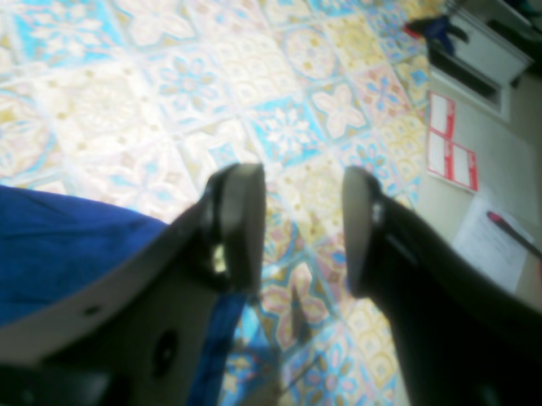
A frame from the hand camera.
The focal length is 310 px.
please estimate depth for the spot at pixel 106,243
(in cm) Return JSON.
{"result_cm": 28.0}
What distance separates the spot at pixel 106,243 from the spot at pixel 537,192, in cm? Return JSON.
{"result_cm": 68.1}
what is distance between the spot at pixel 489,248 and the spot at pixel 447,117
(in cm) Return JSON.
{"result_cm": 22.2}
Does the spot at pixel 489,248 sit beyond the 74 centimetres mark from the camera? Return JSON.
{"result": false}
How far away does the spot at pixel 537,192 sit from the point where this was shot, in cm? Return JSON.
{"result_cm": 52.5}
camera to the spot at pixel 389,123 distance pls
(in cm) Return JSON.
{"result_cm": 44.0}
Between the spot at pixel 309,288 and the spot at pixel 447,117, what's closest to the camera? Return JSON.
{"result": "spot at pixel 309,288"}
